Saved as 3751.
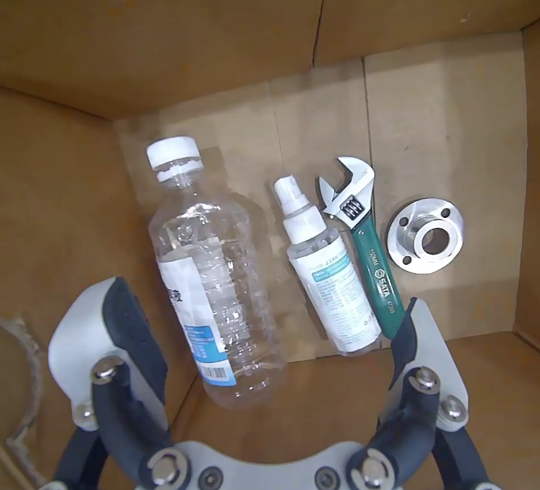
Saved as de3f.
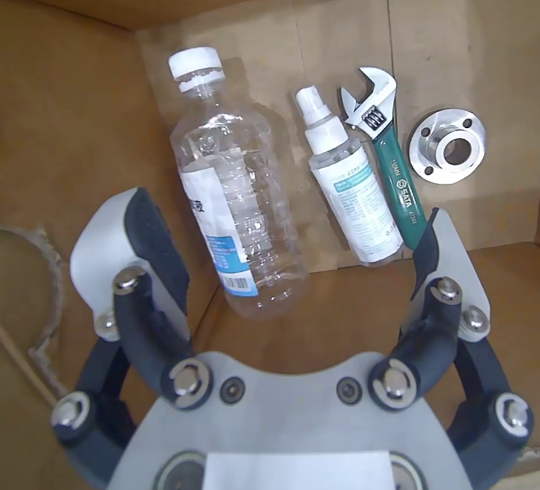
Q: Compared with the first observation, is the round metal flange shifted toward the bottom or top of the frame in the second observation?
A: top
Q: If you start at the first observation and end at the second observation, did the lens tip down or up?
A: down
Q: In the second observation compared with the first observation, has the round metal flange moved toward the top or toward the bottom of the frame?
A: toward the top
